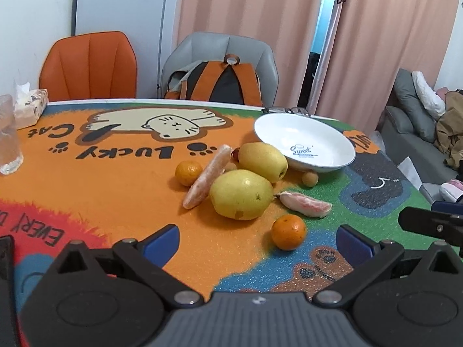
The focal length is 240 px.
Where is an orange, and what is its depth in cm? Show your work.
Position in the image: (288, 230)
Edge pixels: (274, 243), (302, 220)
Apparent size = sqrt((302 - 274)^2 + (243 - 220)^2) = 36 px
Physical size ≈ 4.3 cm
Depth = focal length * physical size / apparent size = 240 * 4.3 / 36 = 28.7 cm
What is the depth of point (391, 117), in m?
1.908
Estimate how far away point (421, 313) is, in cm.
4.5
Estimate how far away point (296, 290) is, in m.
0.235
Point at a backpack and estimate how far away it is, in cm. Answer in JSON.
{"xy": [223, 81], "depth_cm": 83.4}
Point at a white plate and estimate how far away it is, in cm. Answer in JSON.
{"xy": [312, 145], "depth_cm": 50.5}
